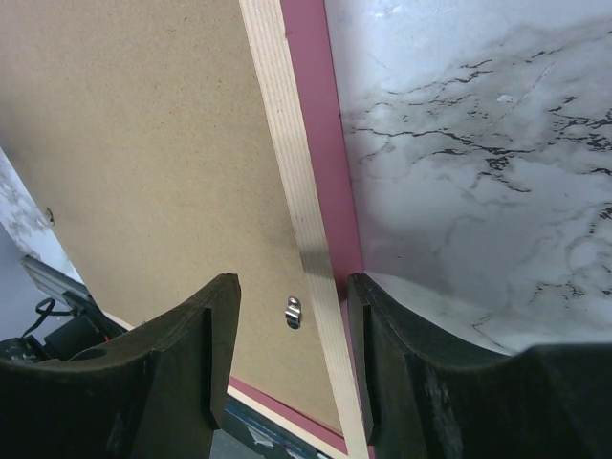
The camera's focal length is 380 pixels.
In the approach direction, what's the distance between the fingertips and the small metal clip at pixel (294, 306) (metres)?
0.012 metres
